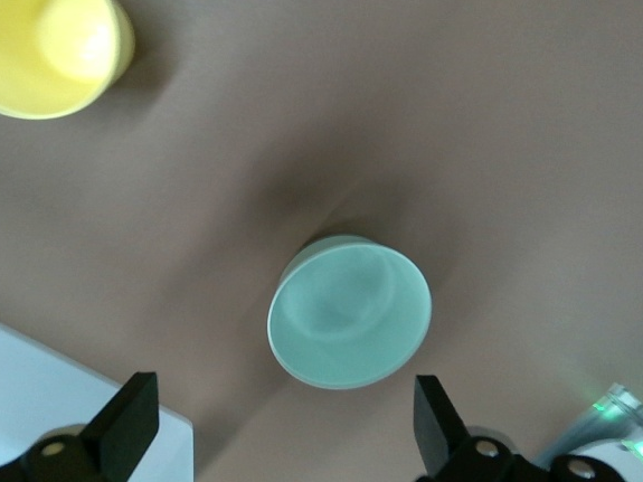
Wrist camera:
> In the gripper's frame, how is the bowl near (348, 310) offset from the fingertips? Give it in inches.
right by 1.4 in, then down by 1.1 in, then forward by 7.1 in
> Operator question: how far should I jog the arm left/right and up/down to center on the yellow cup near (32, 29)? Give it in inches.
left by 5.8 in, then up by 6.3 in
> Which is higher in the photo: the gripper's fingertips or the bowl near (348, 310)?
the bowl near (348, 310)
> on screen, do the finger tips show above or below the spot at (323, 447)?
above
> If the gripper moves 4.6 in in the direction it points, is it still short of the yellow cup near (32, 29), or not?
nope
